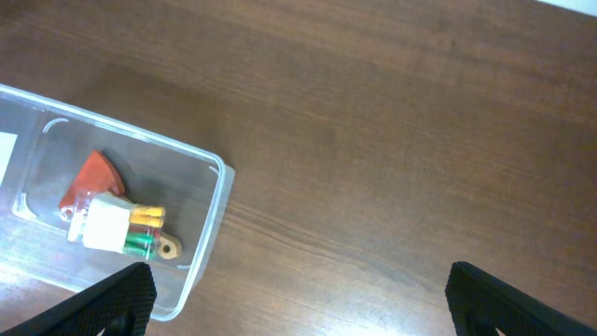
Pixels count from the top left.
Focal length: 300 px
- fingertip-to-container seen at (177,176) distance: 36.5 centimeters
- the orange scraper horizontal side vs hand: Left
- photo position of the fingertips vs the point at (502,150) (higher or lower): Lower
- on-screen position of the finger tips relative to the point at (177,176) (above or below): Below
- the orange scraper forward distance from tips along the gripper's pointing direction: 29.6 centimeters
